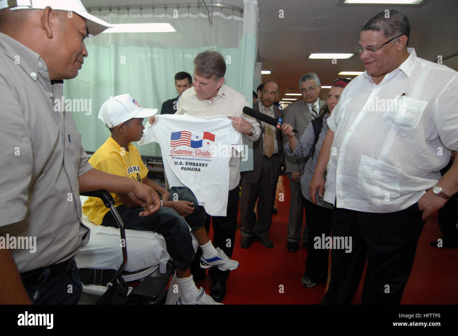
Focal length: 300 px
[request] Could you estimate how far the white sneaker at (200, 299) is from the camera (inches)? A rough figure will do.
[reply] About 52 in from the camera.
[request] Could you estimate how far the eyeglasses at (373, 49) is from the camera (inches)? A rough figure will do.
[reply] About 42 in from the camera.
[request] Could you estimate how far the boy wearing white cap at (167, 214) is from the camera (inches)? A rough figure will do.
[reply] About 50 in from the camera.
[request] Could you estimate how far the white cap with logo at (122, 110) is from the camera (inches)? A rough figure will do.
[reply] About 52 in from the camera.
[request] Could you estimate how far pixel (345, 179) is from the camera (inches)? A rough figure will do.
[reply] About 46 in from the camera.
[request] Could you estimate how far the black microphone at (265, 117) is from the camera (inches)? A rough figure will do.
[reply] About 57 in from the camera.
